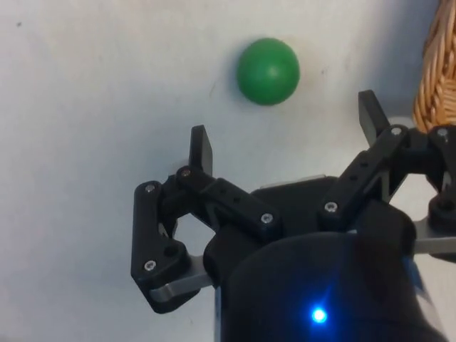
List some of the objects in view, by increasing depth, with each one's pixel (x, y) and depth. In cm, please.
- brown wicker basket: [434, 104], 26.3 cm
- green ball: [268, 73], 28.2 cm

